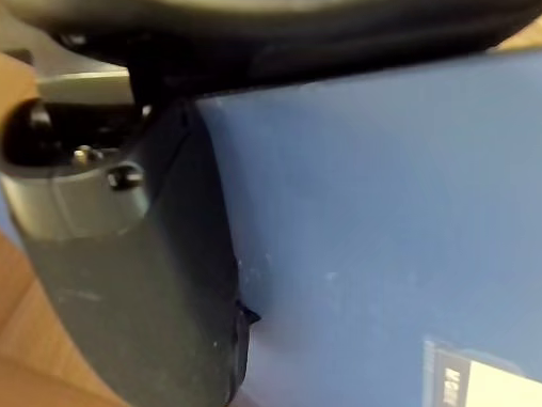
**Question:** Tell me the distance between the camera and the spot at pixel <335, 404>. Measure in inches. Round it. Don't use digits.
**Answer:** Four inches.

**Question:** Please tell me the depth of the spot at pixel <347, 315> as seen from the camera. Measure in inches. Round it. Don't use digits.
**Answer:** Three inches.

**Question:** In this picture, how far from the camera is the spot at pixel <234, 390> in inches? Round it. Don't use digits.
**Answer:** Three inches.

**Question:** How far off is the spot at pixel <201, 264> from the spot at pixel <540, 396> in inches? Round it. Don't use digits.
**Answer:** Three inches.

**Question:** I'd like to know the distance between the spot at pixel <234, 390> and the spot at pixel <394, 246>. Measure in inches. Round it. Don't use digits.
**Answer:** Two inches.

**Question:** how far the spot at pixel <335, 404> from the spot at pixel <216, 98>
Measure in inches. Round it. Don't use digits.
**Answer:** Four inches.

